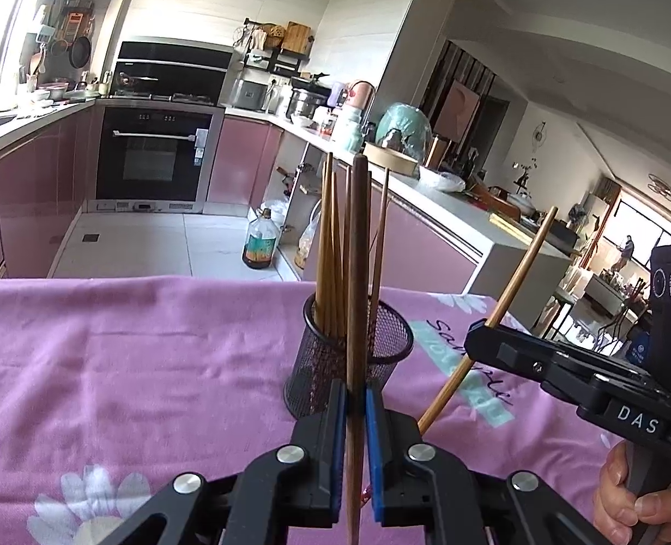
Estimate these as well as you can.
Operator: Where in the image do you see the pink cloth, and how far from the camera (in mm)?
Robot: <106, 343>, 253 mm
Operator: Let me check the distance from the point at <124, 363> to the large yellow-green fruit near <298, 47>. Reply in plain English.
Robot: No large yellow-green fruit in view, so I can't say.
